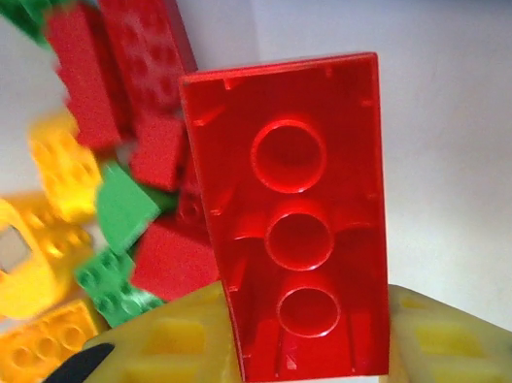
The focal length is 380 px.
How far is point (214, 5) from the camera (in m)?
0.19
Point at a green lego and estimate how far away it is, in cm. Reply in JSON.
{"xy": [128, 206], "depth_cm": 17.3}
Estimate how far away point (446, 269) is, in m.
0.19
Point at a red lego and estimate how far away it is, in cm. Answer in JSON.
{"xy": [286, 133], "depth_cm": 6.7}
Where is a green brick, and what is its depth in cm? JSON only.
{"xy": [102, 276], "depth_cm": 18.9}
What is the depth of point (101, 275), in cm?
18.9
